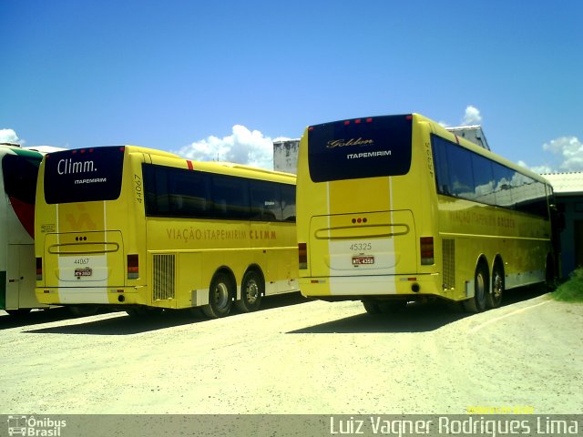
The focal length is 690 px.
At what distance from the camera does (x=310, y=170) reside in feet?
42.8

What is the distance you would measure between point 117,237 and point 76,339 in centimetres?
204

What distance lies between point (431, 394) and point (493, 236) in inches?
367

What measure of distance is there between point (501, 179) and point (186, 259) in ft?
26.8

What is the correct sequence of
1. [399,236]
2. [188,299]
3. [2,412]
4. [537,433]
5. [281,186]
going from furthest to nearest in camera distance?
[281,186]
[188,299]
[399,236]
[2,412]
[537,433]

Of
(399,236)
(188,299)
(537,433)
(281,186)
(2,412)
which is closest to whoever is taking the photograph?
(537,433)

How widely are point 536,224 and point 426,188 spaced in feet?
34.6

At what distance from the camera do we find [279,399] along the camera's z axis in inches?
279

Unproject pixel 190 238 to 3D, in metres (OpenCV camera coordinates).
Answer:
(-2.14, 0.42, 14.59)

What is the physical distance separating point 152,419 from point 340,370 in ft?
9.06

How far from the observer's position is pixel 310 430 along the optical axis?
596cm

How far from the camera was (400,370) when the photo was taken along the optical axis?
8461 millimetres

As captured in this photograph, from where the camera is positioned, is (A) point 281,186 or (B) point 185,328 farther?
(A) point 281,186

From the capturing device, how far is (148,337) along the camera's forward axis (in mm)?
12609

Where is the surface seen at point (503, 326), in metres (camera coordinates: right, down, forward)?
(3.81, 1.94, 12.34)

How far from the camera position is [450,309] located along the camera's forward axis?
15.2 meters

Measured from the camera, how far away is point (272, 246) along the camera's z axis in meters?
17.8

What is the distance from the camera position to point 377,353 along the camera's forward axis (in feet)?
31.6

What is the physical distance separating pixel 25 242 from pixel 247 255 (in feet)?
16.5

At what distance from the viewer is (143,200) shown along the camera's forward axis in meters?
13.3

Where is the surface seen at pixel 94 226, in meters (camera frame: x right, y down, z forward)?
(-3.86, 0.15, 13.42)

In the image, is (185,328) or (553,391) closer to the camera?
(553,391)

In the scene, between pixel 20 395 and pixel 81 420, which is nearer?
pixel 81 420
